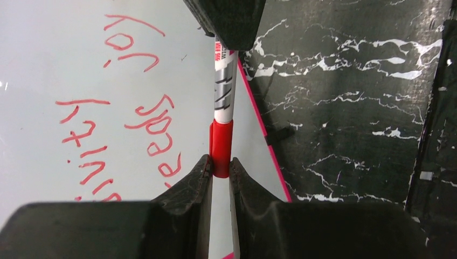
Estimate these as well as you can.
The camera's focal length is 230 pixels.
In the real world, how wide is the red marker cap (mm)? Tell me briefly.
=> 12 mm wide.
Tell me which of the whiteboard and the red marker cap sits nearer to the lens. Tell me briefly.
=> Going with the red marker cap.
